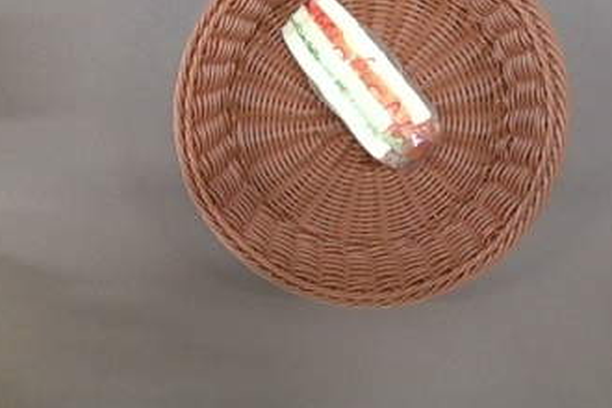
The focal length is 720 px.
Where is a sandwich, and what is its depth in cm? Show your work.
Pixel: (360, 76)
Opposite edges: (326, 102), (386, 52)
Apparent size = √((386 - 326)² + (102 - 52)²) = 78 px
True size ≈ 5.2 cm
Distance = focal length · true size / apparent size = 720 · 5.2 / 78 = 48.0 cm
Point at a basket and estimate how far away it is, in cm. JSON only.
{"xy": [249, 193], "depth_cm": 59.6}
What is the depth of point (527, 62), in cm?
53.0
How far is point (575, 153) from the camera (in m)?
0.58
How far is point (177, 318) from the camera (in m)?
0.64
